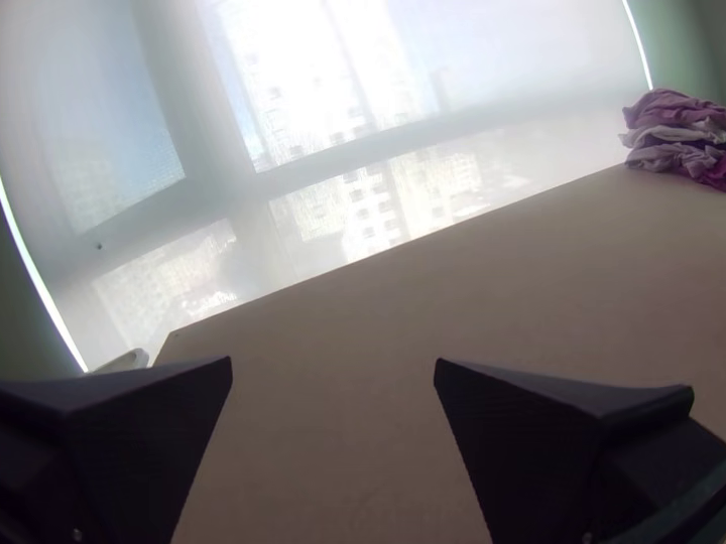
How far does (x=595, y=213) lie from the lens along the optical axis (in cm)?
44.3

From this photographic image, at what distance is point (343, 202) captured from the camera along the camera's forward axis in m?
0.677

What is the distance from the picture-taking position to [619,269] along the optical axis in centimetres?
30.2

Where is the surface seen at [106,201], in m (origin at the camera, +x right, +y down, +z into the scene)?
(-0.514, -0.147, 0.554)

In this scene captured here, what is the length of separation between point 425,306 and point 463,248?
0.147 metres

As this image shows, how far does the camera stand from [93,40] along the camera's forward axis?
43.3cm

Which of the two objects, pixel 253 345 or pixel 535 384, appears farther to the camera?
pixel 253 345

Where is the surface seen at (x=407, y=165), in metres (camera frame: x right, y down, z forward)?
(0.093, -0.216, 0.683)

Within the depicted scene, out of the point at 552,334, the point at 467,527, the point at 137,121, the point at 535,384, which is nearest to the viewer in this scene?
the point at 535,384

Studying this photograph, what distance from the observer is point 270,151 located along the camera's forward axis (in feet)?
2.021

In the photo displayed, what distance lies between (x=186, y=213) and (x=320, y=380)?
1.595 feet

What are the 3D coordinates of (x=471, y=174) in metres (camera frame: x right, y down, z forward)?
(0.239, -0.211, 0.715)

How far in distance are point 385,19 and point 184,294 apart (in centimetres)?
71.3

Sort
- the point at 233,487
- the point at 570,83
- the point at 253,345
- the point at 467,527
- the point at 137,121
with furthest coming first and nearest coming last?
the point at 570,83, the point at 137,121, the point at 253,345, the point at 233,487, the point at 467,527

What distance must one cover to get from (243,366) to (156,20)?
677 millimetres

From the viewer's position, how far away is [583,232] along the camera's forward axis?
0.402m

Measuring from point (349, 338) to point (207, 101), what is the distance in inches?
20.53

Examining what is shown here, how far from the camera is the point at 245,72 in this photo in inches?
21.77

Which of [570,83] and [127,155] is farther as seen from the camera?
[570,83]

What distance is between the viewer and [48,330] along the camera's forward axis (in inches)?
22.85

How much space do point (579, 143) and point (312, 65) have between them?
2.282 feet

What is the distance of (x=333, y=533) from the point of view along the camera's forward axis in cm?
15.7

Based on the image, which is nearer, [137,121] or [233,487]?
[233,487]
